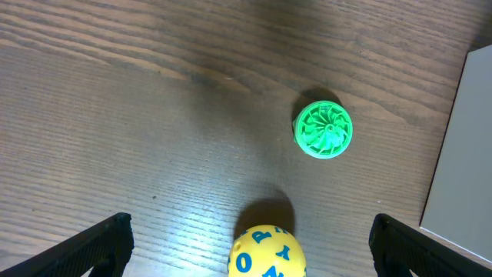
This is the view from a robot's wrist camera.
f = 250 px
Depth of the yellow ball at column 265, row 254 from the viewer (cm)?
19 centimeters
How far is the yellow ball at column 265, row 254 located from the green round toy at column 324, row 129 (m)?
0.11 meters
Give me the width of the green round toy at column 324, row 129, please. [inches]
2 inches
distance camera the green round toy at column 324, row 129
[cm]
22 centimeters
